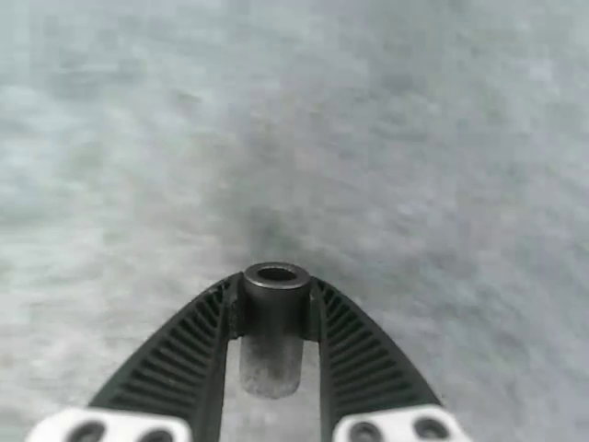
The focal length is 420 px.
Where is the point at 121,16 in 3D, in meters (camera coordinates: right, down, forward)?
(-0.053, -0.064, 0.132)

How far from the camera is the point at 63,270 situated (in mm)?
140

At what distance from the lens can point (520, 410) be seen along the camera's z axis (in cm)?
13.3

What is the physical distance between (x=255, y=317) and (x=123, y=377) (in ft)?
0.125

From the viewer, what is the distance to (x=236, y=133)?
0.426ft

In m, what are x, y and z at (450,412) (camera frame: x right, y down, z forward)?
(0.052, 0.062, 0.134)

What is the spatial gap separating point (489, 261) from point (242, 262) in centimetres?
7.7

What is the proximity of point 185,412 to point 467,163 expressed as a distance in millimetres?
103

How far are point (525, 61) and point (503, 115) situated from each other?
0.017 metres

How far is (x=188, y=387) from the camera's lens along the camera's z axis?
0.275ft

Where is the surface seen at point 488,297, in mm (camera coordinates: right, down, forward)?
(62, 25, 130)

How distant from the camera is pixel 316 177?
0.130 m

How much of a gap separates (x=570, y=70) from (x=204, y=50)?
0.109 m

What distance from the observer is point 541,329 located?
0.130 m

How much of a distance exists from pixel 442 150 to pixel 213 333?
0.085 meters

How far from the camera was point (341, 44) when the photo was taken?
125 millimetres

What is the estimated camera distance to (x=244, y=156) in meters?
0.130

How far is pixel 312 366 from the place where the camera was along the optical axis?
5.31 inches
